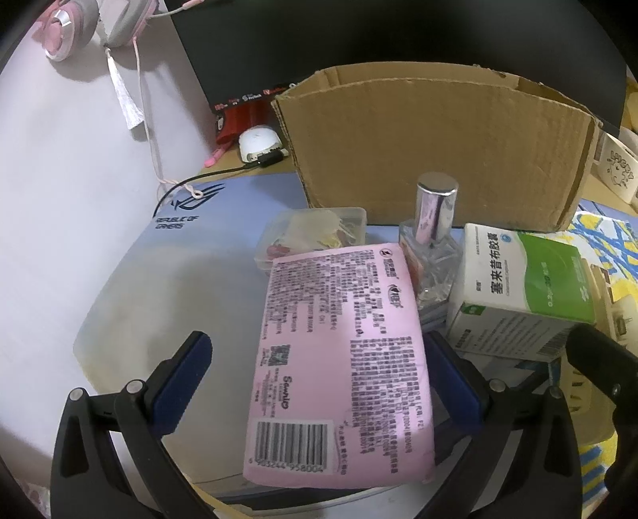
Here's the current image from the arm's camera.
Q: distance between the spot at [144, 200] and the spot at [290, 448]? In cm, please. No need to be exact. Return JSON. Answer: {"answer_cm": 39}
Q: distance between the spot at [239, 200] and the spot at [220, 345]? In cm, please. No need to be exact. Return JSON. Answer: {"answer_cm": 17}
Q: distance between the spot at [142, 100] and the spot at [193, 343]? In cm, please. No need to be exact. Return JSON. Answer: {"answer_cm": 41}
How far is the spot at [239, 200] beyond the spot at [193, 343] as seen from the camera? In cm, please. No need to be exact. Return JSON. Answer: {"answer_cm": 17}
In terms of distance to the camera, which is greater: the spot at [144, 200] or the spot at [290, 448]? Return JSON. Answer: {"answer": "spot at [144, 200]"}
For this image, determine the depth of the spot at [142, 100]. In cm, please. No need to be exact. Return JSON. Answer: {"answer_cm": 26}
